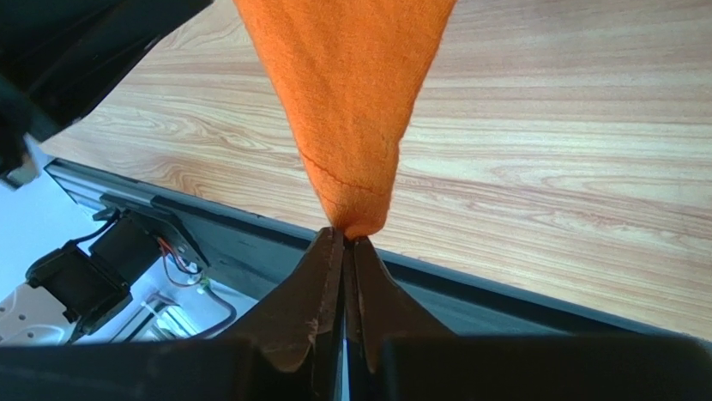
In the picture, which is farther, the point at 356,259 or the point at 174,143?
the point at 174,143

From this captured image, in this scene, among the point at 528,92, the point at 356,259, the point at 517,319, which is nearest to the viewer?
the point at 356,259

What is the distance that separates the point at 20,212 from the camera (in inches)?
31.90

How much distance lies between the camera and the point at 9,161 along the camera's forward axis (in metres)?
0.169

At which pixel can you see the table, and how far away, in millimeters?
[707, 124], 148 millimeters

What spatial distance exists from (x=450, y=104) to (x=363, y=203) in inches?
3.15

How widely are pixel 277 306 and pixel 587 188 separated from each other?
138mm

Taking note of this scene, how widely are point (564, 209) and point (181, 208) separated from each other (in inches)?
15.78

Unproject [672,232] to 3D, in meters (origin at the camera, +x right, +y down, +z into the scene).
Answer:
(0.104, 0.010, 0.183)

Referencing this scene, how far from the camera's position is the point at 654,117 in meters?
0.156

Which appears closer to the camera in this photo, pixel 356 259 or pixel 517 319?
pixel 356 259

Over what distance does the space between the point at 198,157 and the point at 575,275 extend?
0.897ft

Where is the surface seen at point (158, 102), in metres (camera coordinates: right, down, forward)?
(-0.134, -0.066, 0.369)

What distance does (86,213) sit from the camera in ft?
2.822

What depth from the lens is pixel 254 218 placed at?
1.407ft

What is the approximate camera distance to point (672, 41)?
137mm

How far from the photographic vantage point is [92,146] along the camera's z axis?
0.560 meters

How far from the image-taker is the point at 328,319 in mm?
85
